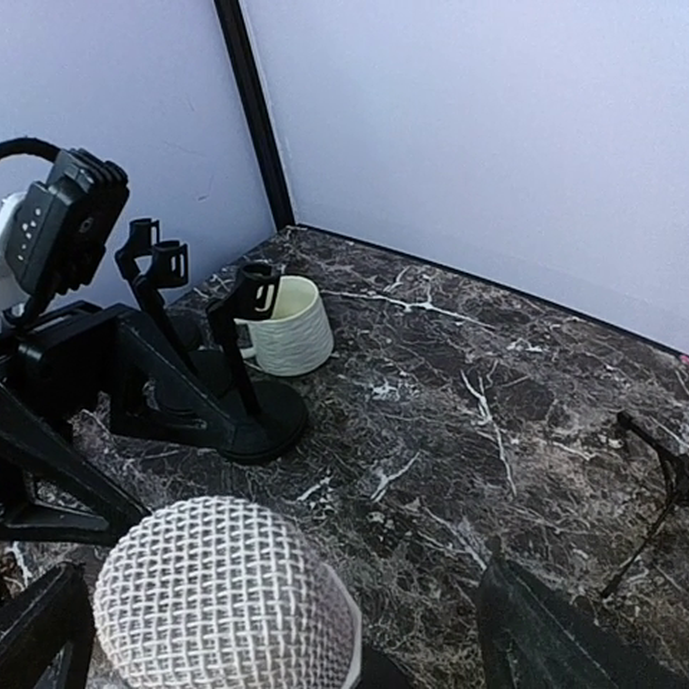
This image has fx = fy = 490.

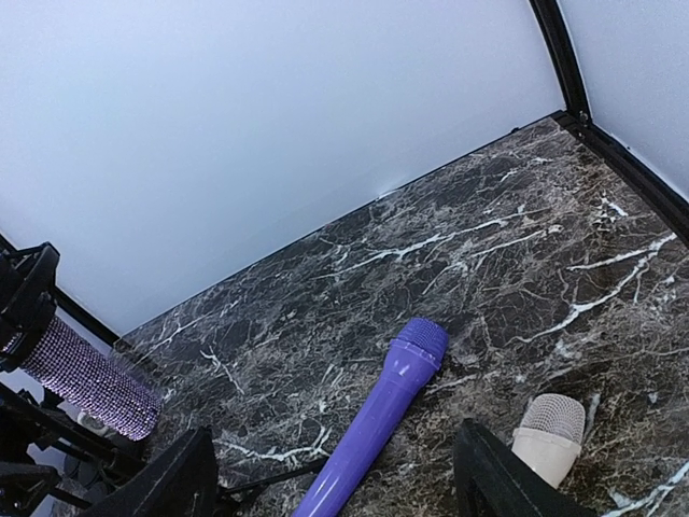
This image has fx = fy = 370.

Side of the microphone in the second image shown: right.
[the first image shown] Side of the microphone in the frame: left.
